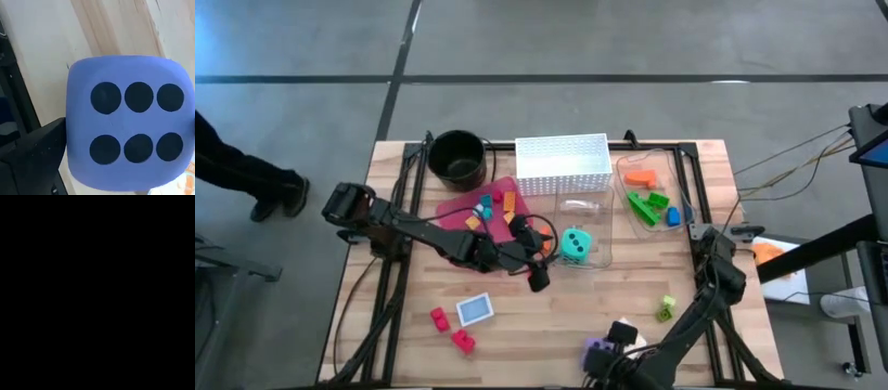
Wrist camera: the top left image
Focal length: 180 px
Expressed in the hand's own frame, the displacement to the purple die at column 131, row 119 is 0.4 centimeters to the left, 0.9 centimeters up and 0.8 centimeters back.
